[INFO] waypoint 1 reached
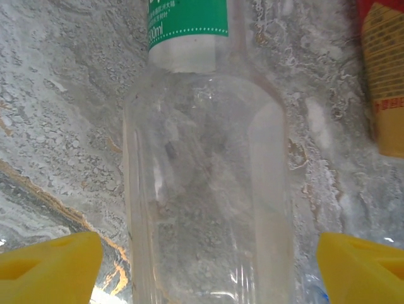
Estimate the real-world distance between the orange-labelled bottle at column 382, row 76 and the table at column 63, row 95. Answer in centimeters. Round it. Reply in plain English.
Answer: Somewhere around 17 centimeters.
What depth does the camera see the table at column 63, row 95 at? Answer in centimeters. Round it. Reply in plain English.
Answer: 12 centimeters.
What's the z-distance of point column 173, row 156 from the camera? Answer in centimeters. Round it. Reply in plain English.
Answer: The depth is 14 centimeters.
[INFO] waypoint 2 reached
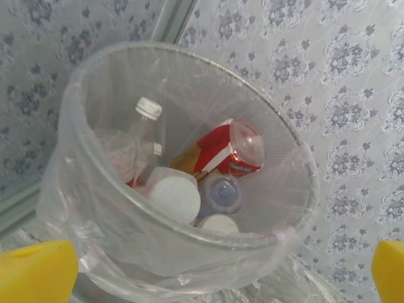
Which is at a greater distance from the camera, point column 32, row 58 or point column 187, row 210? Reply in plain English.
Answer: That would be point column 32, row 58.
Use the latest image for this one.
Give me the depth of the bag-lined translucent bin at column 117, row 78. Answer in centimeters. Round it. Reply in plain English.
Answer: About 33 centimeters from the camera.
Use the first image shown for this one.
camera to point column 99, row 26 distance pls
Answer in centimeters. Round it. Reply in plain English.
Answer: About 12 centimeters.
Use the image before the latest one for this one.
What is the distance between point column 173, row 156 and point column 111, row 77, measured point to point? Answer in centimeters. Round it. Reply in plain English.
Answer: About 5 centimeters, straight-line.
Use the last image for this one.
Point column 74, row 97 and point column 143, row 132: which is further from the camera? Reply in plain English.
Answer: Probably point column 143, row 132.
